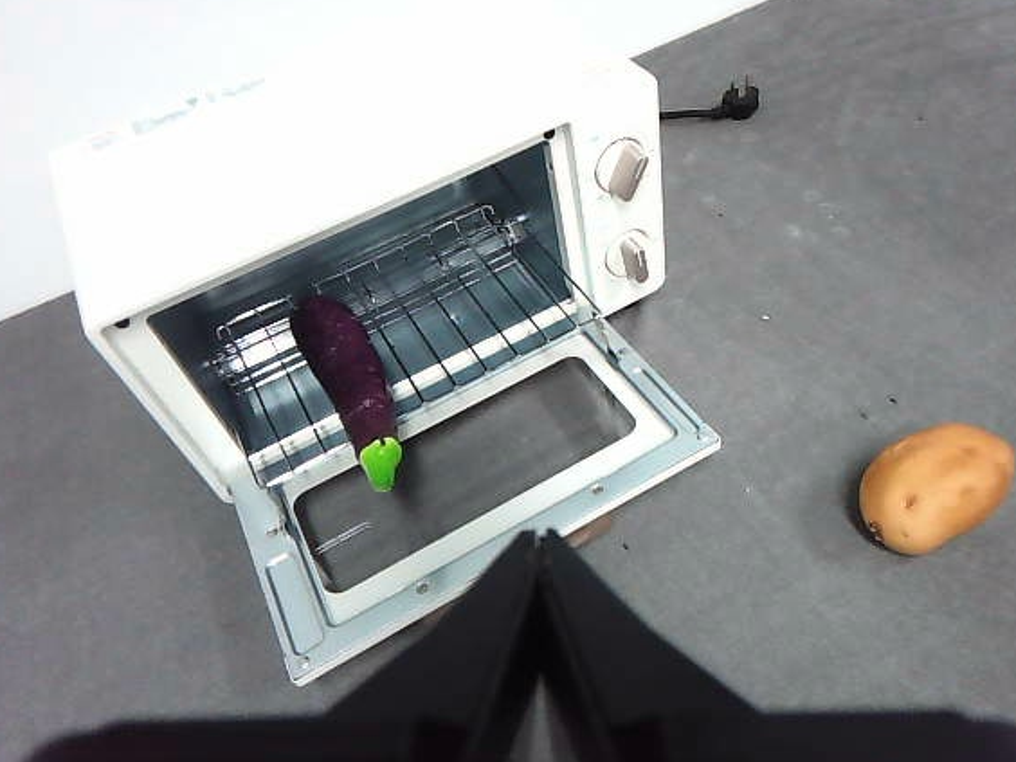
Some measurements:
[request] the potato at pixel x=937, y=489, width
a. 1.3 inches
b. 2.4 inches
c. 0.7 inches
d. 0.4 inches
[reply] b. 2.4 inches
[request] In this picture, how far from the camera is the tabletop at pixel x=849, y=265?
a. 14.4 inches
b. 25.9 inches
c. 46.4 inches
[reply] b. 25.9 inches
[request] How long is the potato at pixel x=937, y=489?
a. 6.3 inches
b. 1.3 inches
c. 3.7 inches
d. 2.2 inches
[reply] c. 3.7 inches
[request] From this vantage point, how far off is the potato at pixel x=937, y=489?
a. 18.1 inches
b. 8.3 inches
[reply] a. 18.1 inches
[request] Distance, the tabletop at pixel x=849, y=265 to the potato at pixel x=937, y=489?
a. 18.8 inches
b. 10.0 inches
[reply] b. 10.0 inches
